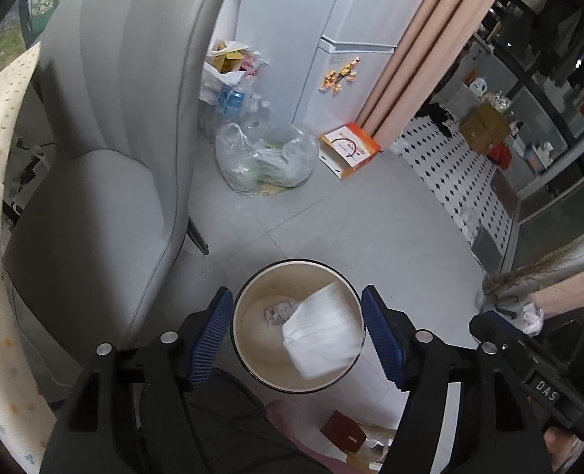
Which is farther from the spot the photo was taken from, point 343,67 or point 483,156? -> I'd go with point 483,156.
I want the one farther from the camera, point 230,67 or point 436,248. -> Point 436,248 sits farther back.
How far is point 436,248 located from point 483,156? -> Straight line: 1583 millimetres.
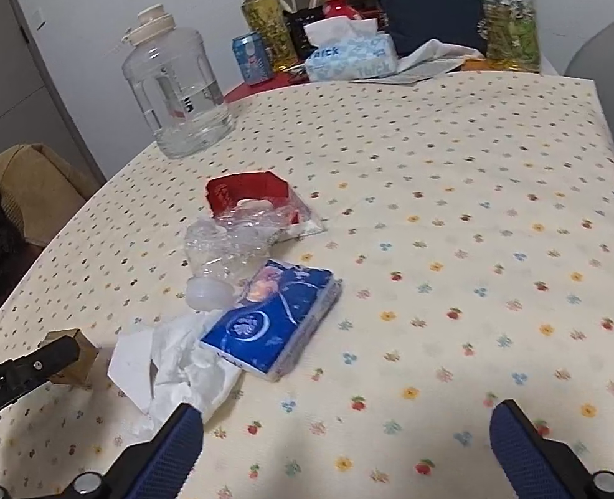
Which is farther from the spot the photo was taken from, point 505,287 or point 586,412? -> I'd go with point 505,287.
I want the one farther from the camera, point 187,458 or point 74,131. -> Point 74,131 sits farther back.
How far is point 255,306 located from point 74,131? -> Straight line: 1880 millimetres.
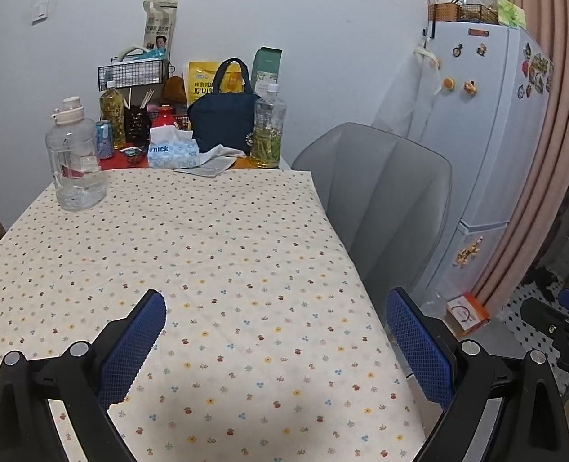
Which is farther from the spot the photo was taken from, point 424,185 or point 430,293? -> I'd go with point 430,293.
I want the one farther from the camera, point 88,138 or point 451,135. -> Point 451,135 sits farther back.
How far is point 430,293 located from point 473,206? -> Straight line: 409 millimetres.
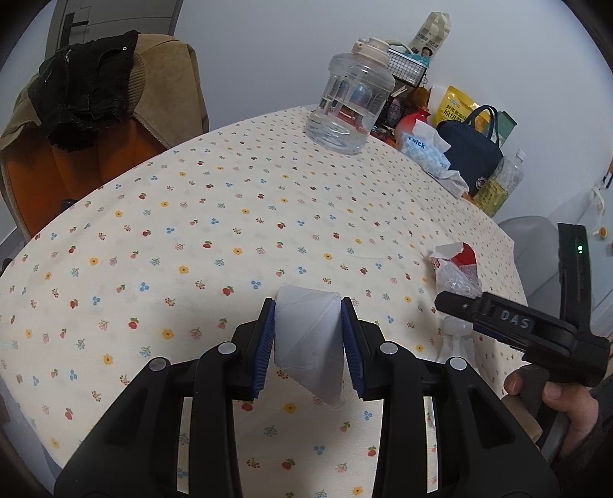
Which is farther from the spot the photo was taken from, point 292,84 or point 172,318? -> I'd go with point 292,84.
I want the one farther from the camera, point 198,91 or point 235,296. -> Point 198,91 sits farther back.
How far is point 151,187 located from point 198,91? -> Straight line: 331 millimetres.
